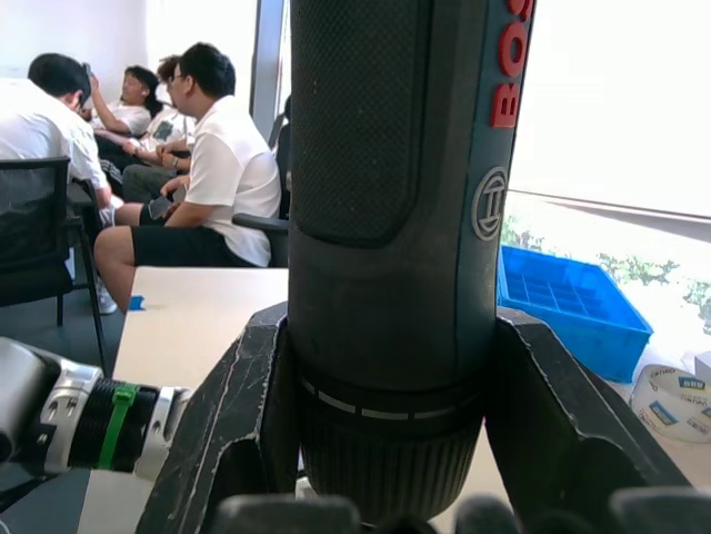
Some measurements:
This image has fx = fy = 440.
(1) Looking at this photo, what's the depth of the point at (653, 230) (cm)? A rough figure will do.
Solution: ~87 cm
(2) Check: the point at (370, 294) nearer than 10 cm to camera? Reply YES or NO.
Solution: YES
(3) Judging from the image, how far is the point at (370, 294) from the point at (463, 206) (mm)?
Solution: ~19 mm
